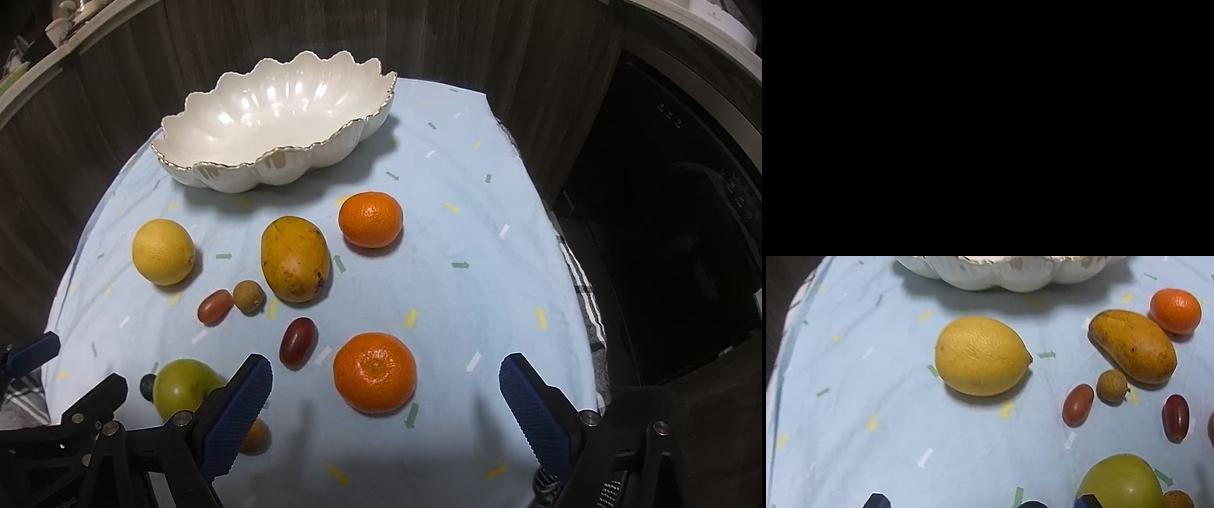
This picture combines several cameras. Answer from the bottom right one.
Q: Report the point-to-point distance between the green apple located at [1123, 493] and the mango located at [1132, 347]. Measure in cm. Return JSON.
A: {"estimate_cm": 10.9}
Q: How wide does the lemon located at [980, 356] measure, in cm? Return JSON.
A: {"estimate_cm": 6.1}
